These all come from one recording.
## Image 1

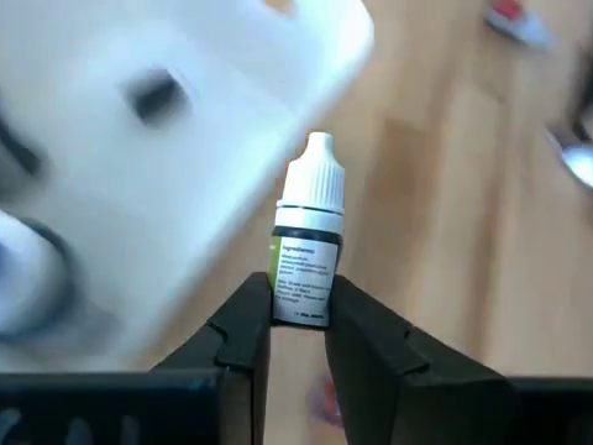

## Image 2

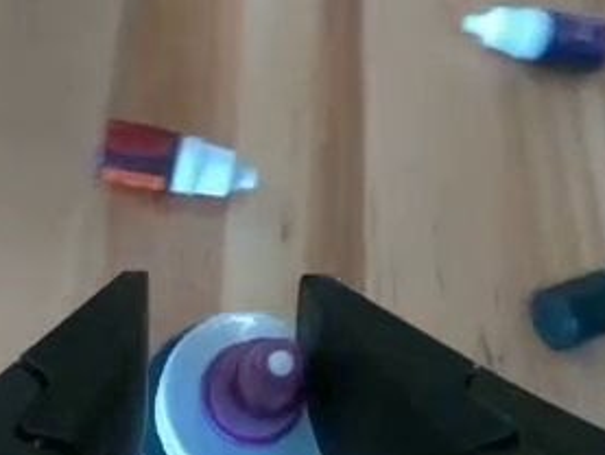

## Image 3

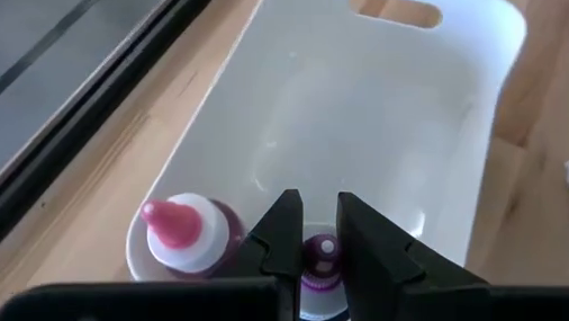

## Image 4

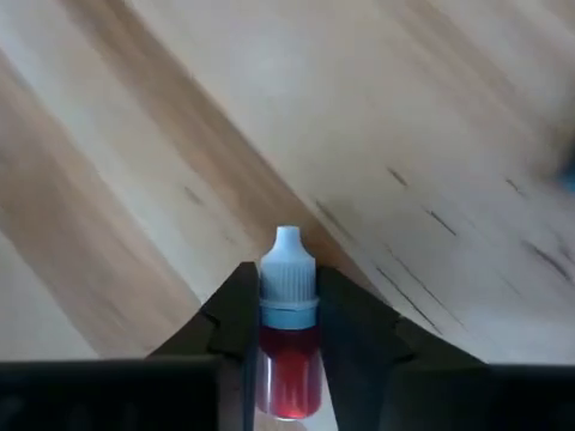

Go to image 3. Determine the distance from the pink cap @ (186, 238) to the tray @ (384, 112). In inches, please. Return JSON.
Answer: {"result_in": 6.7}
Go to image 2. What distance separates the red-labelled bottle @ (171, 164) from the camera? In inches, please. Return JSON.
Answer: {"result_in": 8.3}
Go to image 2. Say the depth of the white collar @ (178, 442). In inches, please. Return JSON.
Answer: {"result_in": 3.6}
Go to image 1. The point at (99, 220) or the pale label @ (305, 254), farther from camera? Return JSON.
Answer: {"result": "point at (99, 220)"}
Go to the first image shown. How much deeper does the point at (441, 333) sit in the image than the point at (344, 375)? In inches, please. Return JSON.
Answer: {"result_in": 5.2}
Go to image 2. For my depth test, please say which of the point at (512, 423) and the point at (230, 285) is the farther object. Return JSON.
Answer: {"result": "point at (230, 285)"}
